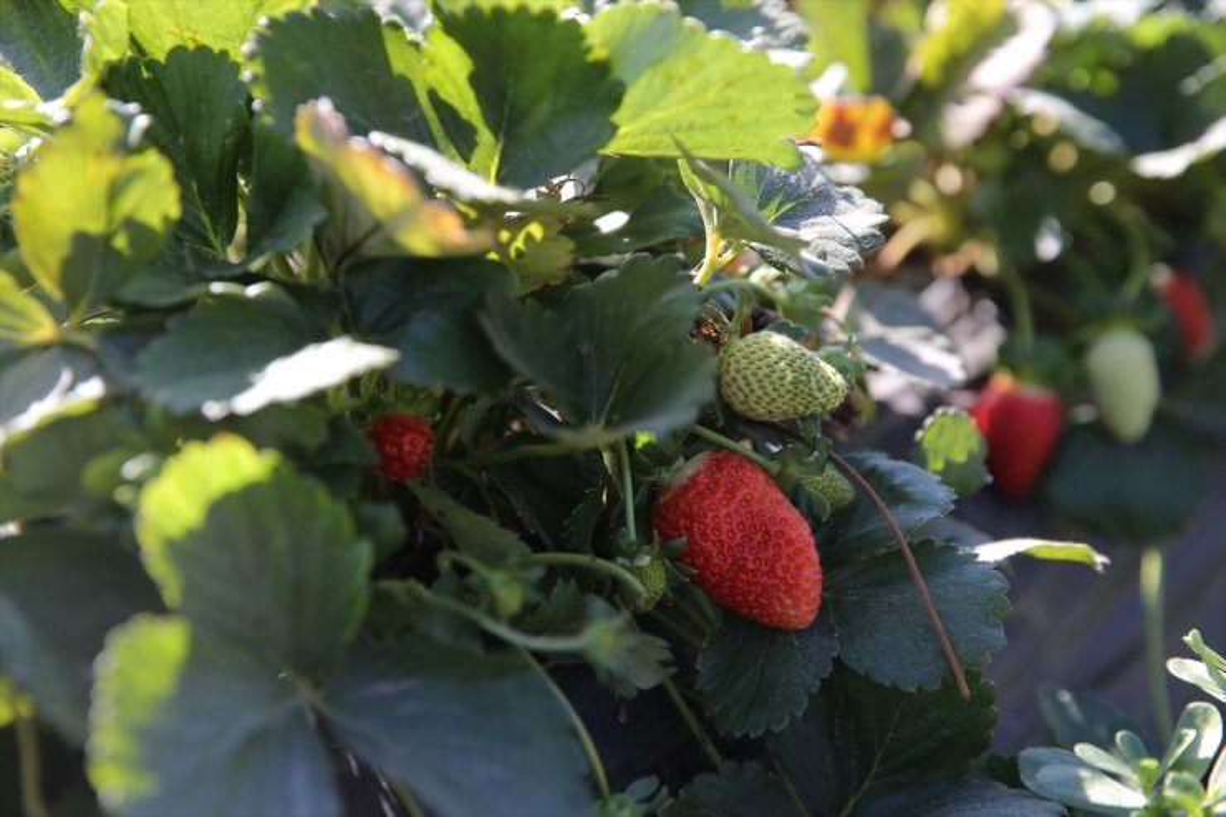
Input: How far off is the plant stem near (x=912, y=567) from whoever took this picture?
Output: The depth is 481 mm.
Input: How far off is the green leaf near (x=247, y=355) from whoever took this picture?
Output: The depth is 418 mm.
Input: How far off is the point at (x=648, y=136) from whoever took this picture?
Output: The depth is 469 mm.
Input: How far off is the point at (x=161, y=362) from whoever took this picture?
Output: The depth is 408 mm.
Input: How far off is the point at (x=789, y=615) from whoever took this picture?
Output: The depth is 476 mm.
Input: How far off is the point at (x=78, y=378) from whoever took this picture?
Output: The depth is 422 mm.
